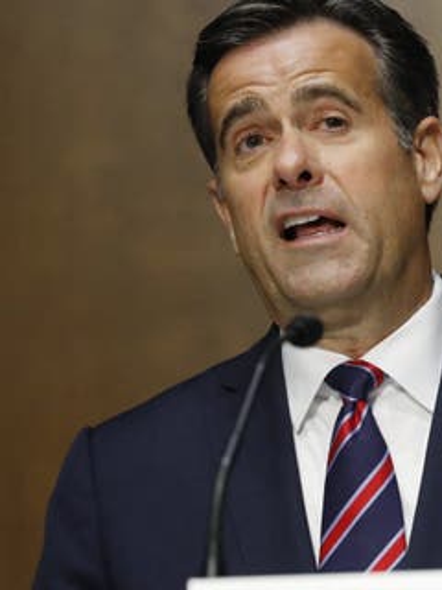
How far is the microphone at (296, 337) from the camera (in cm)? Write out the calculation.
Edges: (314, 316), (204, 571)
True span parallel to the image plane: about 16.6 cm
Span in pixels = sqrt((314 - 204)^2 + (571 - 316)^2) = 278 px
Focal length: about 6120 px
Distance from the camera = focal length * true span / span in pixels = 6120 * 16.6 / 278 = 365.4 cm
